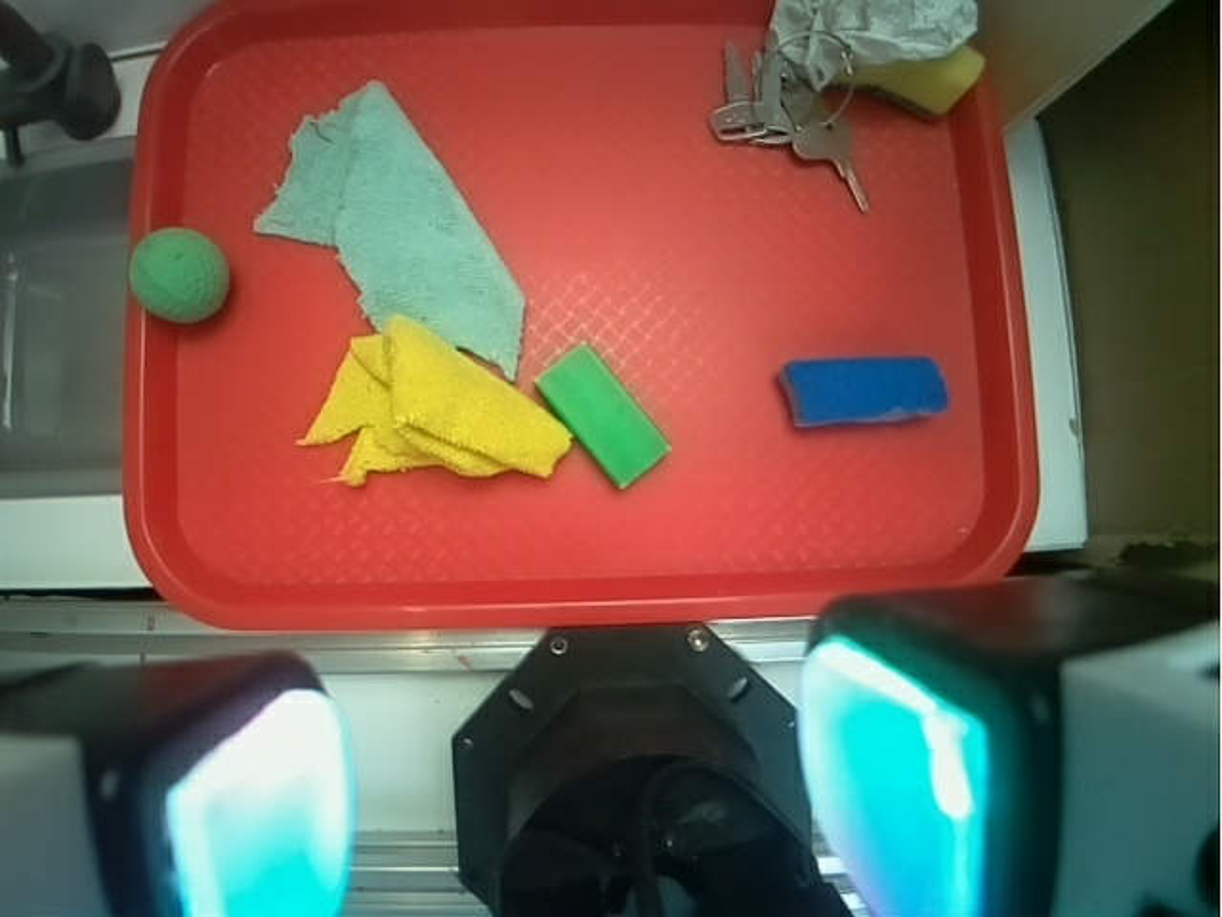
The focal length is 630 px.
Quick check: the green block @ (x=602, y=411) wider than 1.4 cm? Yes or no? Yes.
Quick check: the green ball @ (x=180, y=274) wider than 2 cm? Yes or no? Yes.
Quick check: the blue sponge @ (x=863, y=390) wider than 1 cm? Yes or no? Yes.
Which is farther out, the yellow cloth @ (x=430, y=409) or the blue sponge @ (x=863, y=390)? The blue sponge.
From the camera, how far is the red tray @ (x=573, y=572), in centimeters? 27.8 cm.
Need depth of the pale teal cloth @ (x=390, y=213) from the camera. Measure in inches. 10.9 in.
